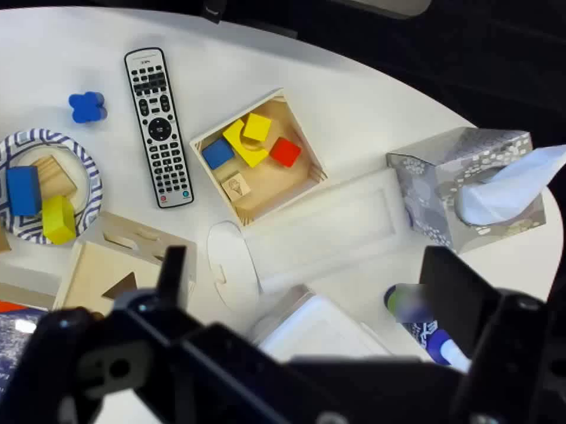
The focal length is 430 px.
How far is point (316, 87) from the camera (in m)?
0.580
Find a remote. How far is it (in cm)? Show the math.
Pixel: (148, 78)
Opposite edges: (142, 49), (177, 206)
Size in pixels = sqrt((177 - 142)^2 + (206 - 49)^2) = 161 px
Real size ≈ 20.5 cm
Depth = focal length * real size / size in pixels = 430 * 20.5 / 161 = 54.8 cm
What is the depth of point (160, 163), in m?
0.574
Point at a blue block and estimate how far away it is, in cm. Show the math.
Pixel: (22, 177)
Opposite edges: (21, 166), (26, 216)
Size in pixels = sqrt((26 - 21)^2 + (216 - 166)^2) = 50 px
Real size ≈ 6.5 cm
Depth = focal length * real size / size in pixels = 430 * 6.5 / 50 = 55.9 cm
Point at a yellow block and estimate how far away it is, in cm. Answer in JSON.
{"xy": [59, 225], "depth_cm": 54.7}
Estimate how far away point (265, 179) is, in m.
0.605
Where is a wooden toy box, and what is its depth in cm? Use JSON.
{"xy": [279, 183], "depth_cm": 60.7}
